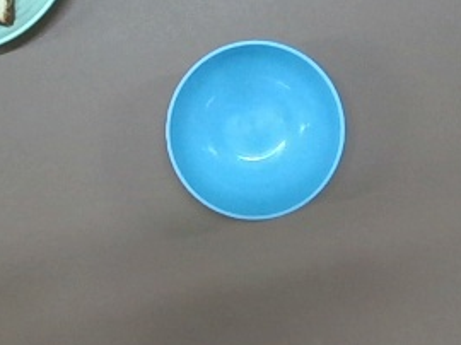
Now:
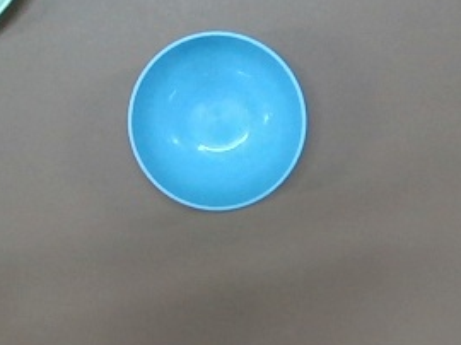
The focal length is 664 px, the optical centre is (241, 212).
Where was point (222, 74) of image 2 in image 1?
[259, 83]
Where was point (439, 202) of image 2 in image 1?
out of view
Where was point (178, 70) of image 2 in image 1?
[216, 79]
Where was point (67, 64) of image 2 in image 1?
[103, 69]
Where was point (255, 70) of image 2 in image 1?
[293, 80]
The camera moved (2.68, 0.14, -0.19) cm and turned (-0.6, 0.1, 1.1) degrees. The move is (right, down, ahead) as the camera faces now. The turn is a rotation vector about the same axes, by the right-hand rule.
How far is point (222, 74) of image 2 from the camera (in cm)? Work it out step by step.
In image 1: (259, 83)
Lens distortion: small
Without the rotation = (259, 83) rotated by (0.6, -0.1, -1.1) degrees = (255, 75)
Disparity in x = 255 - 222 = 33 px
Pixels from centre = 255 - 241 = 14 px
Depth = (focal length · move right - pixels from centre · move ahead) / disparity = (664 · 2.68 - 14 · (-0.19)) / 33 = (1779.52 - (-2.66)) / 33 = 1782.18 / 33 = 54.0 cm
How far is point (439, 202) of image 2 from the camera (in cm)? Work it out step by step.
In image 1: out of view, so can't triangulate
Depth ≈ 57.5 cm
